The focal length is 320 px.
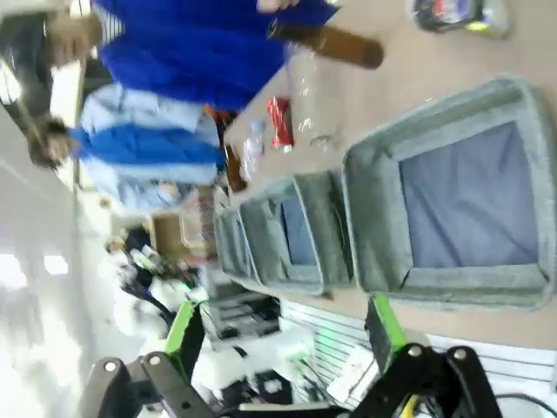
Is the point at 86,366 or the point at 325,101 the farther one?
the point at 86,366

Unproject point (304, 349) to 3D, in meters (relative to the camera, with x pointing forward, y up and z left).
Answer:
(0.996, -0.458, -0.087)

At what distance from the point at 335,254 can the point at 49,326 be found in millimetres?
3704

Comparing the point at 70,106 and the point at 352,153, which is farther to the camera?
the point at 70,106

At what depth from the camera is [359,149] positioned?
435 mm

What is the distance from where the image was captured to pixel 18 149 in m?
2.58

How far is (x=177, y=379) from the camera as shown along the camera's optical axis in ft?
0.28

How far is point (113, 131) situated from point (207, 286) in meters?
1.56

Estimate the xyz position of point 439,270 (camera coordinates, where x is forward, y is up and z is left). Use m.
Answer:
(0.392, -0.077, -0.223)

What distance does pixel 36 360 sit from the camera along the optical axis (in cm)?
217.5

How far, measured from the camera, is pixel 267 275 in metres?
0.78

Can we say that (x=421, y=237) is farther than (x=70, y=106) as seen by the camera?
No

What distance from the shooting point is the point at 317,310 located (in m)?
0.96

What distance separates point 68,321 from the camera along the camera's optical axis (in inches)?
135.16

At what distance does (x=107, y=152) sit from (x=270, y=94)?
0.75m

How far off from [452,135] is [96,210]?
5802mm

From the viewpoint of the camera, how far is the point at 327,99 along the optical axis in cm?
60.3

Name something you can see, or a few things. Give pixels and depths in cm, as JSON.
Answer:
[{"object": "dark can", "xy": [457, 13], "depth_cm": 27.4}, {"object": "Can basket", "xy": [370, 226], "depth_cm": 46.0}]
